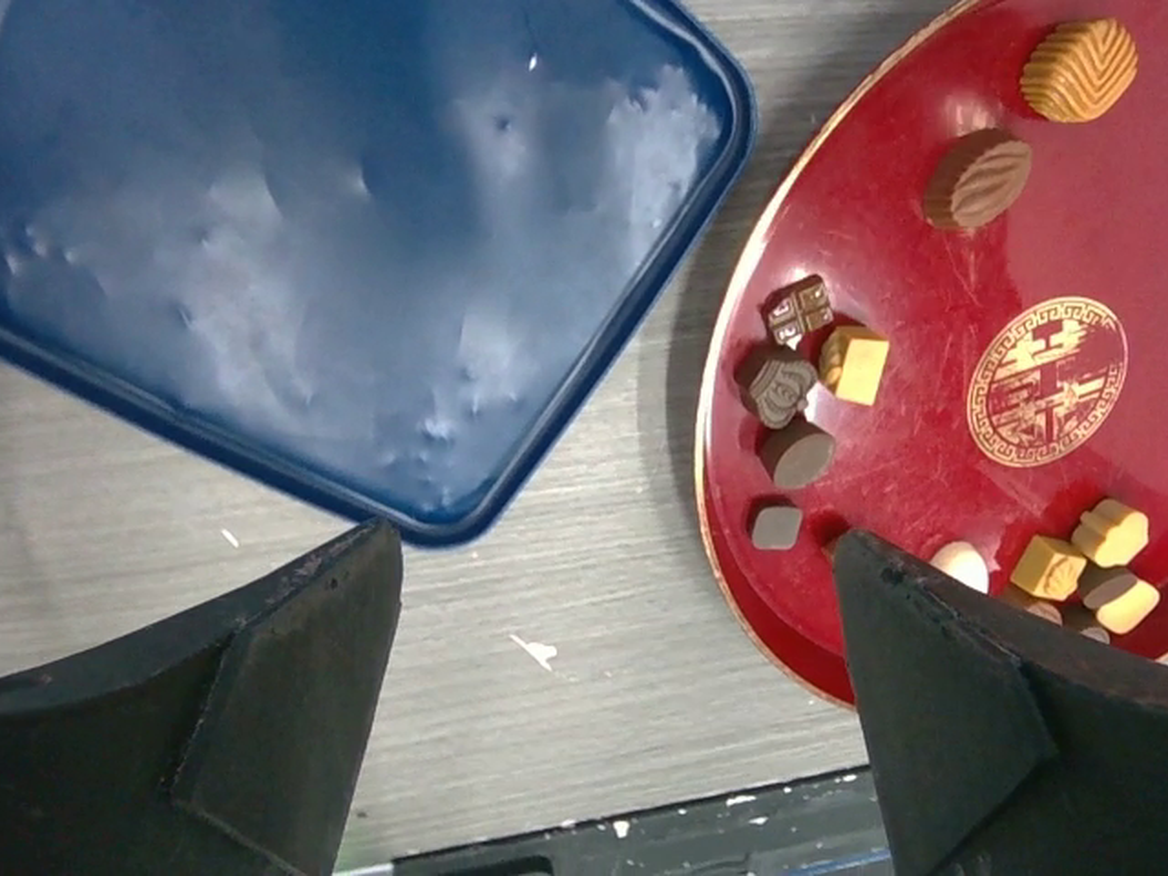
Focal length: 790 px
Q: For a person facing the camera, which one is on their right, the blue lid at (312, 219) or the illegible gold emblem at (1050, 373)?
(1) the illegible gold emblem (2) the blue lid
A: (2) the blue lid
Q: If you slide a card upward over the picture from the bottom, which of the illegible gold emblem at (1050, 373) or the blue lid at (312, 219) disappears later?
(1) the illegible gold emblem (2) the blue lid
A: (2) the blue lid
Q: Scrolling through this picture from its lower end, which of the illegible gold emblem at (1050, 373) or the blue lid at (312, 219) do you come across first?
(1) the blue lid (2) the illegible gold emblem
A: (2) the illegible gold emblem
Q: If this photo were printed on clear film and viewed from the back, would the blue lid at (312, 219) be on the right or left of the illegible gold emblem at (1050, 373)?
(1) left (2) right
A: (2) right
